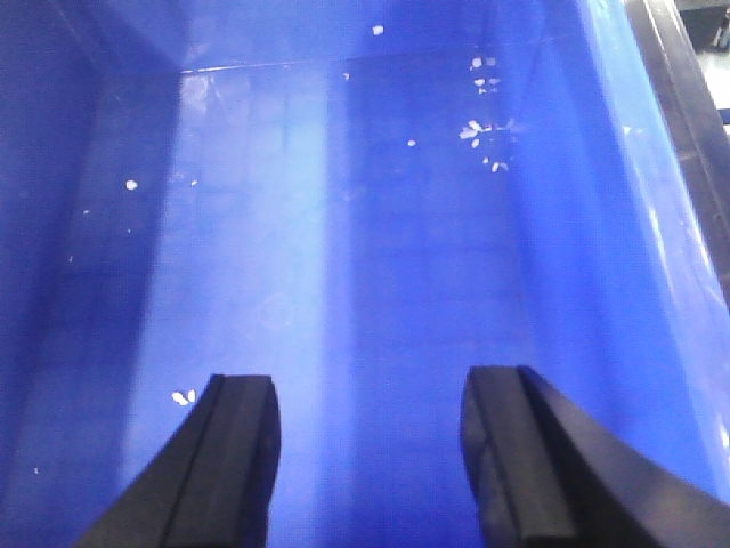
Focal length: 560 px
[request] Which is further into the scene, pixel (x=212, y=525) or pixel (x=343, y=259)? Tell me briefly.
[reply] Pixel (x=343, y=259).
[request] distance pixel (x=557, y=453) and pixel (x=343, y=259)
Tell me briefly.
[reply] Straight line: 29.6 centimetres.
[request] Distance of pixel (x=140, y=333) relative to pixel (x=212, y=525)? Tell me briefly.
[reply] Straight line: 31.4 centimetres.
[request] 15 centimetres — is pixel (x=140, y=333) closer than that to the camera? (Y/N)
[reply] N.
[request] Which of pixel (x=22, y=482) or pixel (x=587, y=154) is the shorter distance from the camera? Tell me briefly.
[reply] Pixel (x=587, y=154) is closer to the camera.
[request] Let me know how far beyond pixel (x=557, y=453) pixel (x=686, y=335) sits along the viewing direction. Tell me briefly.
[reply] By about 8.2 centimetres.
